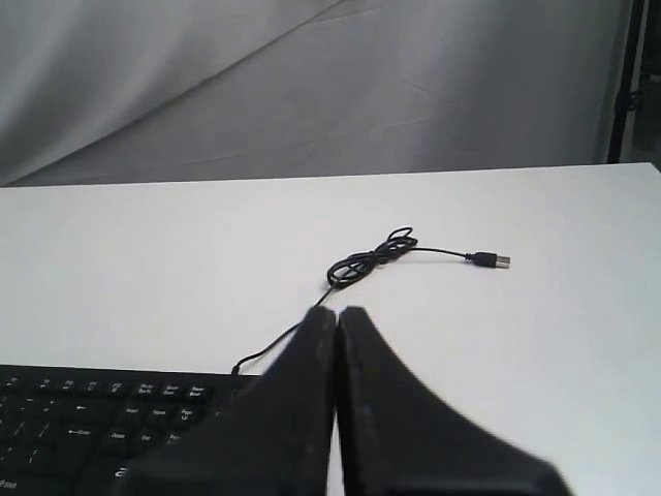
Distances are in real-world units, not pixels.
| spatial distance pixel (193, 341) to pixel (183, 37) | 89.1 cm |
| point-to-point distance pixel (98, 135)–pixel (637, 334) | 125.3 cm |
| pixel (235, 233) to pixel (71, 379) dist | 26.8 cm |
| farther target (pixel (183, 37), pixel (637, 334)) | pixel (183, 37) |
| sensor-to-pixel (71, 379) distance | 38.2 cm |
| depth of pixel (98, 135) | 129.5 cm |
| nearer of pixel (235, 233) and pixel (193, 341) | pixel (193, 341) |
